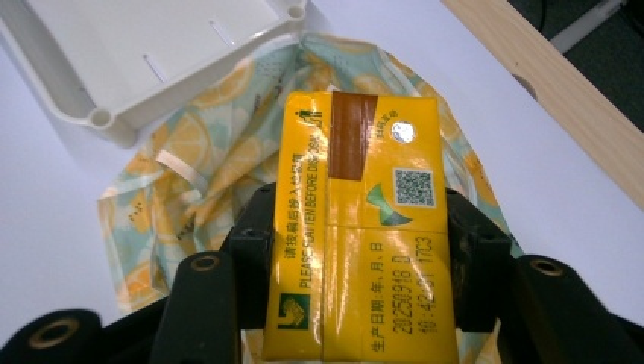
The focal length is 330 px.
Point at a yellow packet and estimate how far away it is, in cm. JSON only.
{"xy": [360, 298], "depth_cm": 7.3}
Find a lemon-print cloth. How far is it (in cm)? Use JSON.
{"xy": [175, 197], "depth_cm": 20.6}
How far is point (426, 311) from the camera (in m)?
0.072
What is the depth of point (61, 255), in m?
0.229
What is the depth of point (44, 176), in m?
0.243
